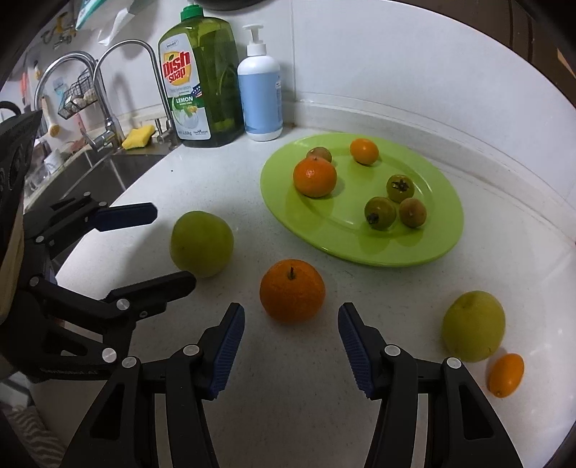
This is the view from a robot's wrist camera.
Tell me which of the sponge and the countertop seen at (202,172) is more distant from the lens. sponge
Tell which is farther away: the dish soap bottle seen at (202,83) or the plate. dish soap bottle
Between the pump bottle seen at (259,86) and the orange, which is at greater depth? pump bottle
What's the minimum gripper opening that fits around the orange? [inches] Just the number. 1.6
